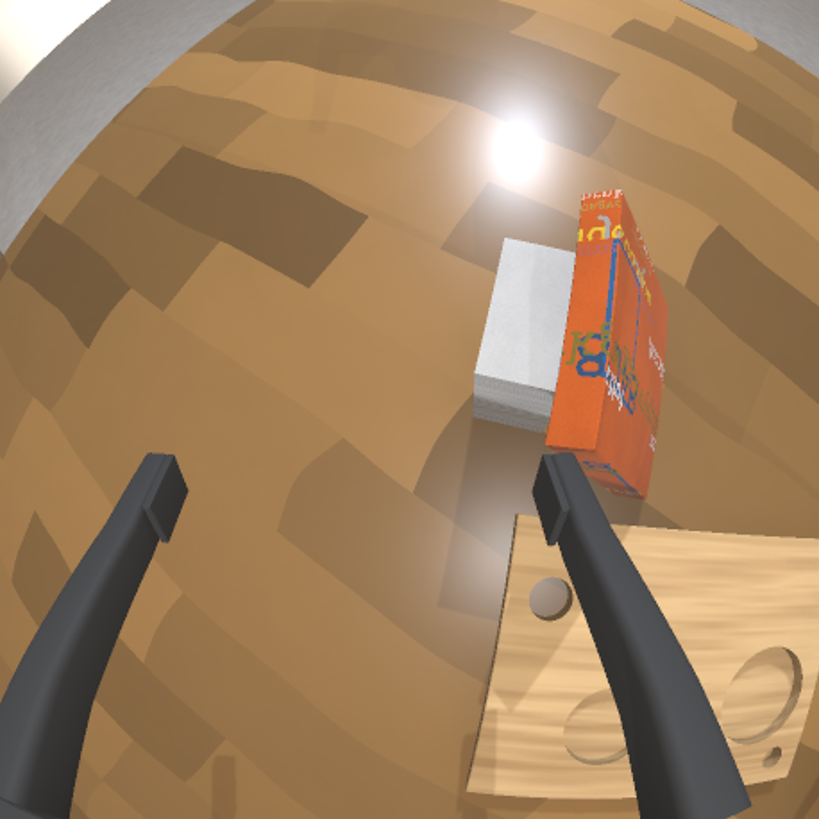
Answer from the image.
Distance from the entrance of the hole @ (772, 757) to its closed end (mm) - 9mm
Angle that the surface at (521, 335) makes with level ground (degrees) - 0 degrees
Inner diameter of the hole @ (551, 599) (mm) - 20mm
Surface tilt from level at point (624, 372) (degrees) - 58 degrees
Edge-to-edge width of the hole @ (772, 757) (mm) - 14mm
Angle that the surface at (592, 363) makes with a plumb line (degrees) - 58 degrees
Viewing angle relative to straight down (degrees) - 16 degrees
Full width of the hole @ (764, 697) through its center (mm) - 55mm
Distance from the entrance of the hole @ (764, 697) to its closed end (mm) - 9mm
